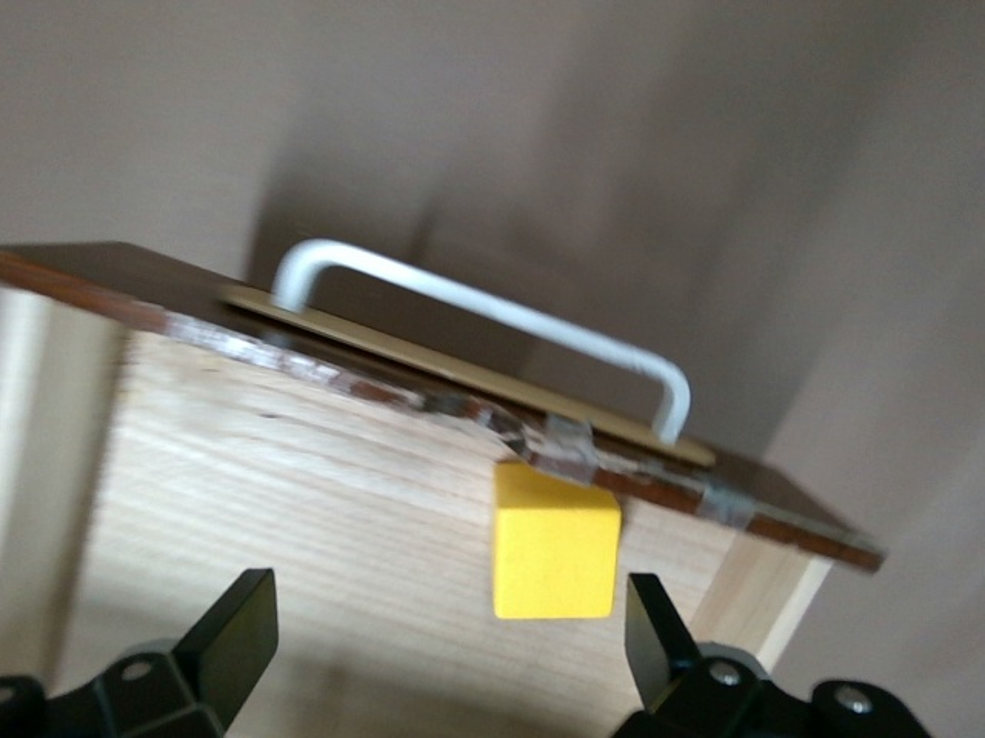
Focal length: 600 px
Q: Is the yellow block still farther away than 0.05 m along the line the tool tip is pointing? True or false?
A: True.
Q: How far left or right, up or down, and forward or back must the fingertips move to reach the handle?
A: That's 0.054 m left, 0.096 m up and 0.064 m forward.
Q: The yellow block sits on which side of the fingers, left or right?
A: Right!
